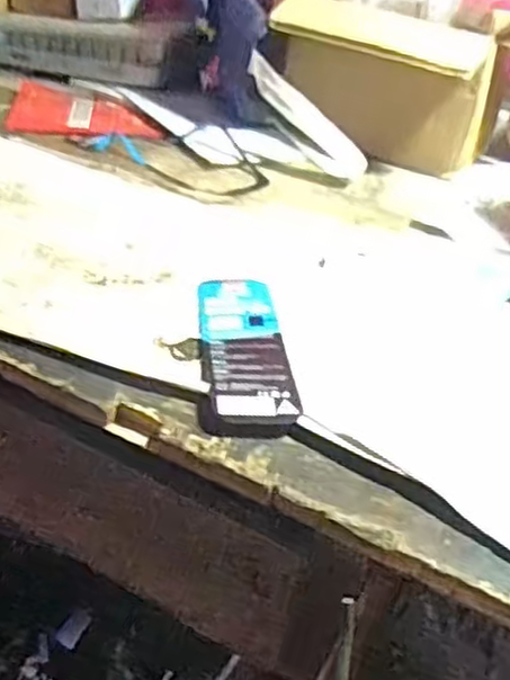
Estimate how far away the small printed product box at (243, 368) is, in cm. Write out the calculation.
Endpoints: (249, 279), (249, 438)
Actual size ≈ 11.2 cm
Size in the image = 438 - 279 = 159 px
Focal length ≈ 800 px
Distance = focal length · actual size / size in the image = 800 · 11.2 / 159 = 56.4 cm
